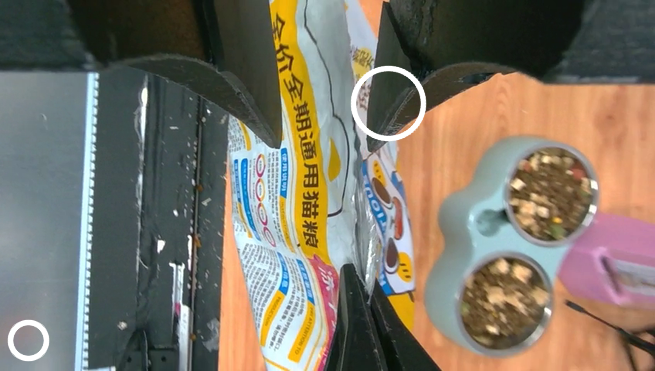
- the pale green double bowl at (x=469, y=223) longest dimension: 28 cm
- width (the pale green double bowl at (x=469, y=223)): 16 cm
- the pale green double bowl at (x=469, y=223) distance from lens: 41 cm
